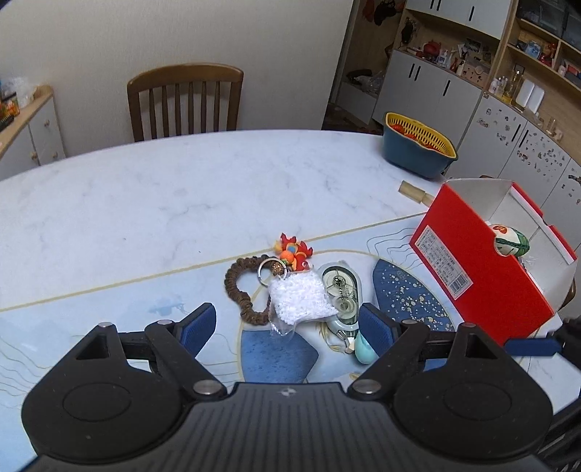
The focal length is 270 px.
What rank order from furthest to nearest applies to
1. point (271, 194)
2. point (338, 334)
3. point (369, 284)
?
point (271, 194)
point (369, 284)
point (338, 334)

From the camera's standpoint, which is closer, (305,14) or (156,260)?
(156,260)

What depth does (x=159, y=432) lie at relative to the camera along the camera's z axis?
0.041 m

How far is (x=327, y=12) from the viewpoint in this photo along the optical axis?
35.79 inches

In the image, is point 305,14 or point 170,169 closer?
point 170,169

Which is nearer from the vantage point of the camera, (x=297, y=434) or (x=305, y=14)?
(x=297, y=434)

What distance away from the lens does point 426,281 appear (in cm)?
32.3

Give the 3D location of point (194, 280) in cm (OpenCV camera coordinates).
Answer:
(-9.7, 3.9, 26.8)

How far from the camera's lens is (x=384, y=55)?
2321 mm

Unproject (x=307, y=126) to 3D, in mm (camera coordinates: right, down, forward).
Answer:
(103, -620, 1372)

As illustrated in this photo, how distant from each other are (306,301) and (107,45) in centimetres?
111.4

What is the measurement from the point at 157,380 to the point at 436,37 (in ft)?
10.010

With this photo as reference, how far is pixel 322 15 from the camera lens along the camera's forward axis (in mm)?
912

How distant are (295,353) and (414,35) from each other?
9.785 ft

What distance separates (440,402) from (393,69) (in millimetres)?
2806

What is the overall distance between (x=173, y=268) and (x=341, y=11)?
1343 millimetres

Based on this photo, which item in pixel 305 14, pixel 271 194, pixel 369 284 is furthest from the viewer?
pixel 305 14

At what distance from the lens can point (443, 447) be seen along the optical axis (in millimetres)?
35

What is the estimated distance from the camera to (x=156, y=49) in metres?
0.754

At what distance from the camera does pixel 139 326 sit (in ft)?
0.724

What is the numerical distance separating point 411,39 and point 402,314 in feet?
9.391

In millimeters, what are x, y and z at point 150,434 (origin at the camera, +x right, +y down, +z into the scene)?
(-28, 39, 40)

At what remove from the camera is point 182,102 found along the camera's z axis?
945 millimetres
